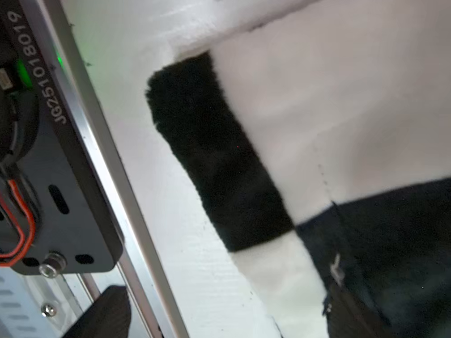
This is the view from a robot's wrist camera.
Is the cloth @ x=419, y=130 leftward or rightward of the gripper?
A. left
B. right
Answer: B
Which direction along the image's vertical axis must the gripper shift to point at the cloth @ x=419, y=130?
A. down
B. up
Answer: B
How far is the cloth @ x=419, y=130 in front of your fingers, counting only the direction they point?
Answer: 4 cm
